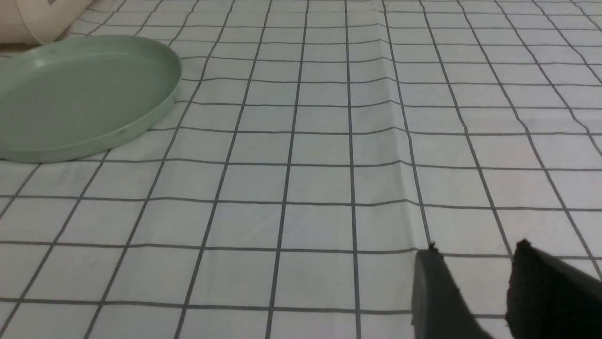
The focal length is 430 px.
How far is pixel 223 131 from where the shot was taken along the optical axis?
35.4 centimetres

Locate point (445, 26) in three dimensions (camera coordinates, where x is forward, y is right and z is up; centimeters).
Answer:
(48.6, 15.3, 17.1)

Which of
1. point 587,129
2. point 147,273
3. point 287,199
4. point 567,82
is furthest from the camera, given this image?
point 567,82

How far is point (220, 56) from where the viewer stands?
0.446m

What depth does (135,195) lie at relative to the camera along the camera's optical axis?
11.90 inches

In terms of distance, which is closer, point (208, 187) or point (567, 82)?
point (208, 187)

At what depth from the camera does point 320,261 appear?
0.847ft

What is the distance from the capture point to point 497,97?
38.0cm

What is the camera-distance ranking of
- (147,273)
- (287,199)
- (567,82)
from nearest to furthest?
(147,273), (287,199), (567,82)

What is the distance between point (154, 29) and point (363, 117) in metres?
0.290

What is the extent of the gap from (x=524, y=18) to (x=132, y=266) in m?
0.488

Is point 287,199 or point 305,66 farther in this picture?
point 305,66

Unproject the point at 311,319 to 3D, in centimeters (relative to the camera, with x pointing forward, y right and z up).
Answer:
(23.1, 0.1, -7.7)

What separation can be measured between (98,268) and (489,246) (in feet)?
0.783

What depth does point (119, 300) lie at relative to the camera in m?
0.242

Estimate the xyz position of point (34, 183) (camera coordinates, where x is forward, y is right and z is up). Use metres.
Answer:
(0.314, -0.202, -0.004)

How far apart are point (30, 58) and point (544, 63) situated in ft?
1.657

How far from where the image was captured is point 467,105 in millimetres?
372

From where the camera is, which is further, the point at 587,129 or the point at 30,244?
the point at 587,129

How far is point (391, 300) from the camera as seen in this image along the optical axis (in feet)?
0.780

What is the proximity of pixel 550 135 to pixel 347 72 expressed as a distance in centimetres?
18.5

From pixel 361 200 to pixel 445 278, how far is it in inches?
7.86

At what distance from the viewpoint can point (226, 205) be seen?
11.52 inches
